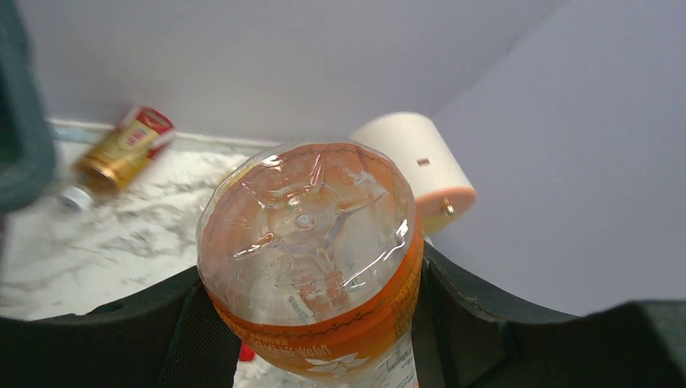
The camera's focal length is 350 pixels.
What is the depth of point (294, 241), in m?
0.095
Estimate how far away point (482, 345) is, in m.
0.063
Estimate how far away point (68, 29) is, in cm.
39.7
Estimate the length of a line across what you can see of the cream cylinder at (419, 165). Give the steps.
Physical size ≈ 23.5 cm
Endpoints: (381, 116), (460, 217)
Size in pixels = √((460 - 381)² + (217 - 116)²) = 128 px
